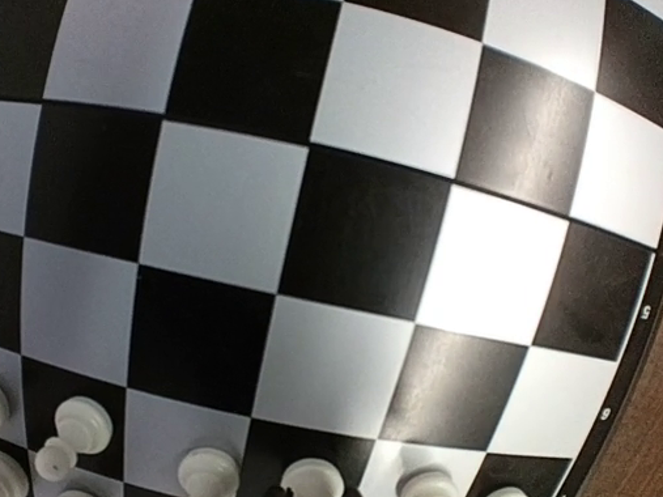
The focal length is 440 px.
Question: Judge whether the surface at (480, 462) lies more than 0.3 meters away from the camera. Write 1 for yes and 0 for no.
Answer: 0

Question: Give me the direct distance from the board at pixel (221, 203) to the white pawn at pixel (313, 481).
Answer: roughly 0.068 meters

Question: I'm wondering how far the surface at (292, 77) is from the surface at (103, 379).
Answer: roughly 0.083 meters

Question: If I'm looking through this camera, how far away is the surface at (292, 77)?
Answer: roughly 0.086 meters

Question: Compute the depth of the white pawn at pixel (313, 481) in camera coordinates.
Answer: roughly 0.094 meters

